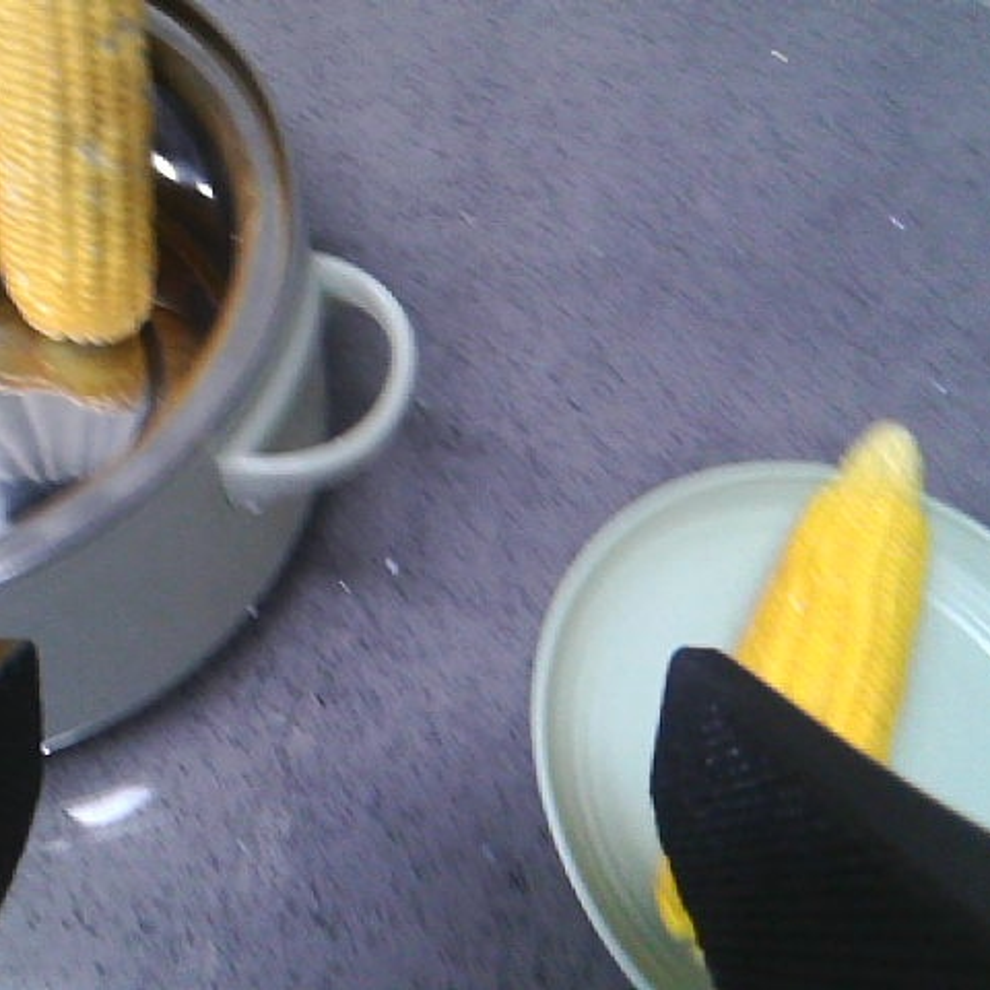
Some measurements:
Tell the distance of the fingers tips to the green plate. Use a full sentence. The distance separating the green plate from the fingertips is 0.268 meters.
